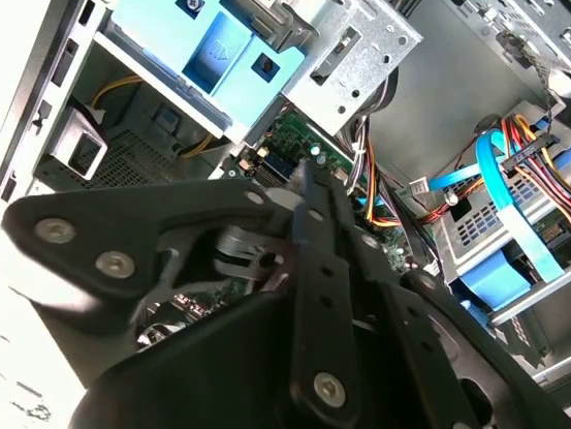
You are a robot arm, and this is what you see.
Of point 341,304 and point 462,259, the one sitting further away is point 462,259.
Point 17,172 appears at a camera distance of 24.4 centimeters.
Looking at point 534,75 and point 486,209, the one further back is point 534,75.
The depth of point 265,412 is 6.4 centimeters.
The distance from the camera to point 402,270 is 39.8 centimeters.
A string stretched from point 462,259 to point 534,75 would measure 17.0 centimeters.
